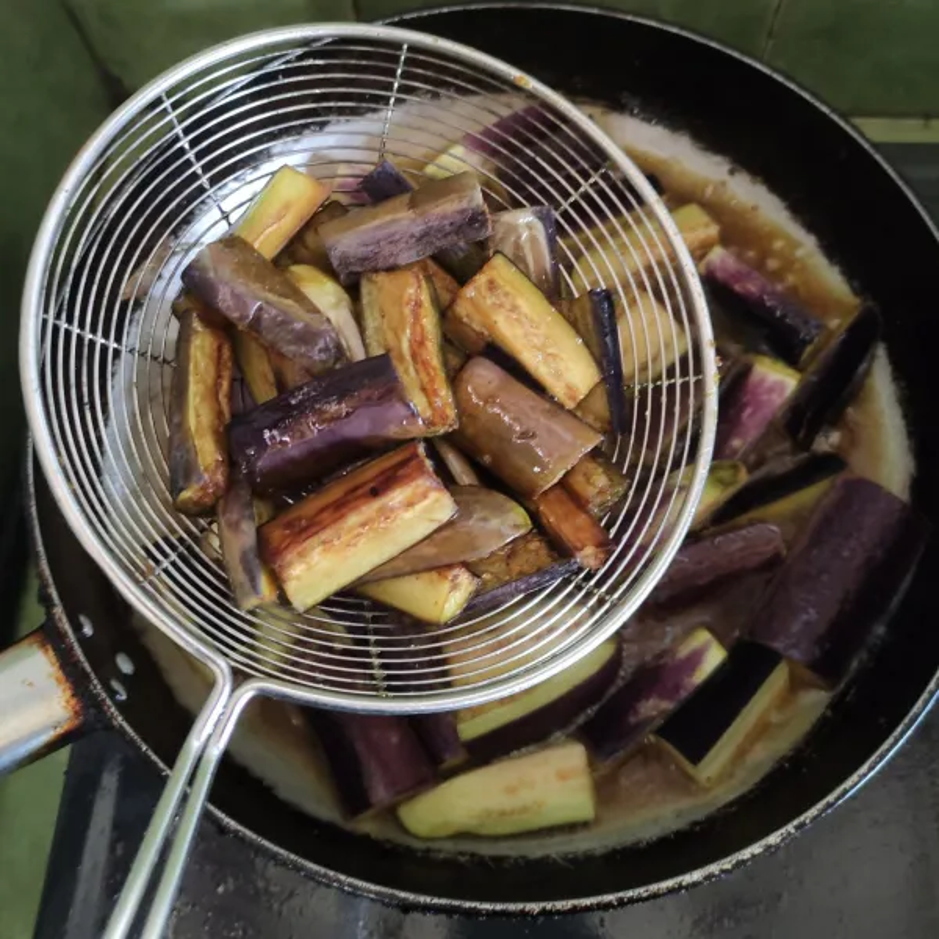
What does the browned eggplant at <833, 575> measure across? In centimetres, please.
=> 3
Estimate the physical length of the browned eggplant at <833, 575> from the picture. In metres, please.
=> 0.06
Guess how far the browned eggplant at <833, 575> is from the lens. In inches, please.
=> 17
